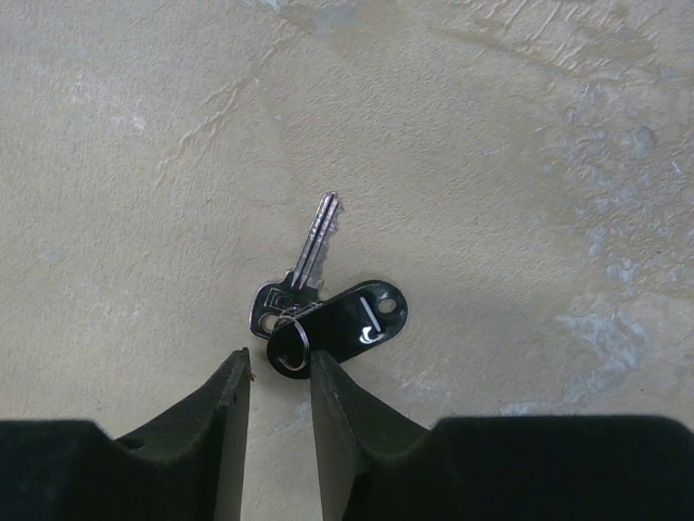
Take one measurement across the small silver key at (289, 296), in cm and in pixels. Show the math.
Actual size ~ 4.5 cm
Opposite edges: (261, 337), (338, 225)
Apparent size = sqrt((338 - 261)**2 + (337 - 225)**2) = 136 px
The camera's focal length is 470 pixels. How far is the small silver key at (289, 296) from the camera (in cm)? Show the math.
Depth = focal length * actual size / apparent size = 470 * 4.5 / 136 = 15.6 cm
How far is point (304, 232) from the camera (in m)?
0.150
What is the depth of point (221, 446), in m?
0.076
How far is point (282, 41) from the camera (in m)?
0.138
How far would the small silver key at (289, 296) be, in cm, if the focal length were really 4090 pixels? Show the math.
Depth = focal length * actual size / apparent size = 4090 * 4.5 / 136 = 135.3 cm
